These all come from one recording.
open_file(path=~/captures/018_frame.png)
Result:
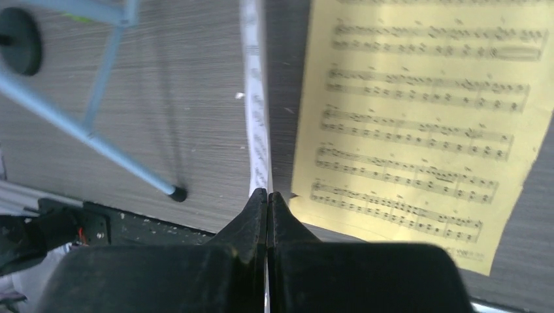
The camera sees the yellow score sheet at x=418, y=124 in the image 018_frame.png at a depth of 266 mm.
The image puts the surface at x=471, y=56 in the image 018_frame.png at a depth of 239 mm.
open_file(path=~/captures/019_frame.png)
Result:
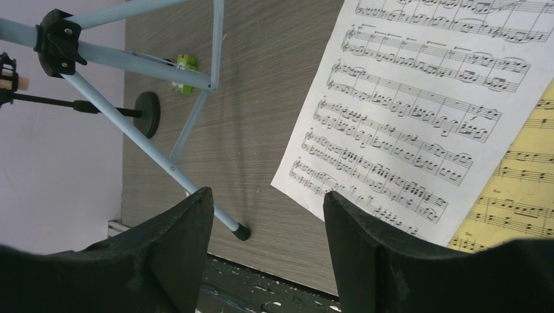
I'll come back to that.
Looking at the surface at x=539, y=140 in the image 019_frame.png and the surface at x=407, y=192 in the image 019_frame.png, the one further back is the surface at x=407, y=192 in the image 019_frame.png.
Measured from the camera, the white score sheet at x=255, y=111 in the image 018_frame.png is 331 mm away.
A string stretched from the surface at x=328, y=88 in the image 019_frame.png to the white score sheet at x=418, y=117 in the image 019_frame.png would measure 110 mm.
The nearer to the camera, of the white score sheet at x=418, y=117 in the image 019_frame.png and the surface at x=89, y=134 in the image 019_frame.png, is the white score sheet at x=418, y=117 in the image 019_frame.png.
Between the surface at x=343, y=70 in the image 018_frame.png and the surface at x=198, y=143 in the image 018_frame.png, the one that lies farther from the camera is the surface at x=198, y=143 in the image 018_frame.png.
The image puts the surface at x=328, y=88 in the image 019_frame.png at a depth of 341 mm.
